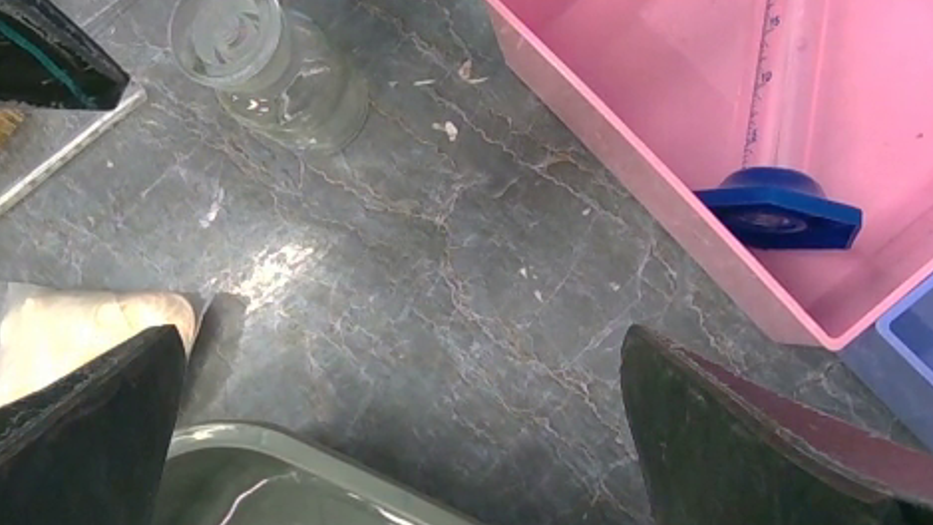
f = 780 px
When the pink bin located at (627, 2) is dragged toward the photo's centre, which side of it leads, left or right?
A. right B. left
B. left

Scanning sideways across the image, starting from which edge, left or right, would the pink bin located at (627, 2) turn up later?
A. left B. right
A. left

